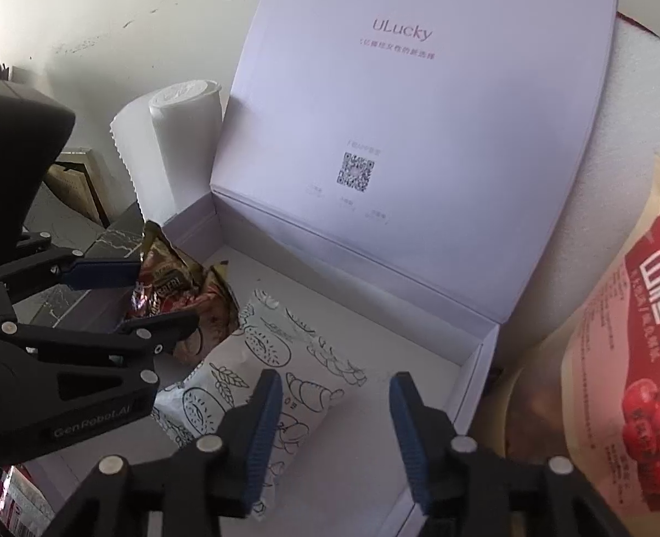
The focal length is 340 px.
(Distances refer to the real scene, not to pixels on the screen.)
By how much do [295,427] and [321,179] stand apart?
0.14m

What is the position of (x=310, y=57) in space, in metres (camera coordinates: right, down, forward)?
(-0.013, -0.133, 0.181)

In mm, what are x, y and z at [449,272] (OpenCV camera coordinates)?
(66, 2, 179)

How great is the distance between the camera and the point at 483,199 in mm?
160

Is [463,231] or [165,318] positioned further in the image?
[463,231]

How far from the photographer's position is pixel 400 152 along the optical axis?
17.4cm

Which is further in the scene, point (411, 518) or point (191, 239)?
point (191, 239)

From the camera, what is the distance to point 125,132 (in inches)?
8.18

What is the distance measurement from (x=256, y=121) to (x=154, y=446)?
0.22 metres

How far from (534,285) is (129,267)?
241 millimetres

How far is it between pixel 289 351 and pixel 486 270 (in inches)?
4.48

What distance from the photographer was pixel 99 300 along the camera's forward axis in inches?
7.25

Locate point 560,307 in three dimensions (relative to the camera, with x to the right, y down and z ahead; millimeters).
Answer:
(131, 20, 158)

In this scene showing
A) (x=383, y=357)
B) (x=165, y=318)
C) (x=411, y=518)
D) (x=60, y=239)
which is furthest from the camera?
(x=60, y=239)

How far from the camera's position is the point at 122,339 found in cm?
11.7

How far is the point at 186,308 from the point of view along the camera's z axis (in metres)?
0.17

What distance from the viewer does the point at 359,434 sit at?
0.18 meters

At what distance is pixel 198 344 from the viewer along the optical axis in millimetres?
189

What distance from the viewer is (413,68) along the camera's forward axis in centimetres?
15.7

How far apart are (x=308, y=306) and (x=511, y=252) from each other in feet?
0.47

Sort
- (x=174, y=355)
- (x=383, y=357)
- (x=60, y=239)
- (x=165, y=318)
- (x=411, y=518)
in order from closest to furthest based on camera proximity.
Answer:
1. (x=411, y=518)
2. (x=165, y=318)
3. (x=174, y=355)
4. (x=383, y=357)
5. (x=60, y=239)

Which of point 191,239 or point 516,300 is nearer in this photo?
point 516,300

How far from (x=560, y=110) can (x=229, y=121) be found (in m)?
0.21
